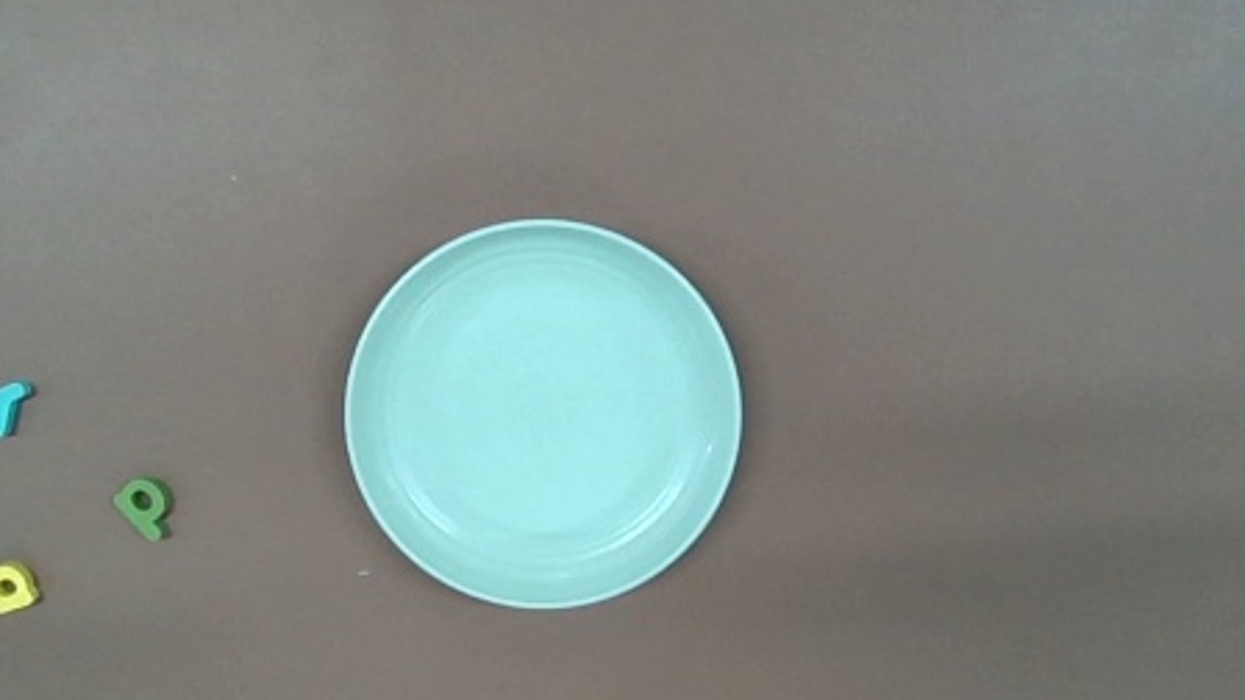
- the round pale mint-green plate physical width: 0.198 m.
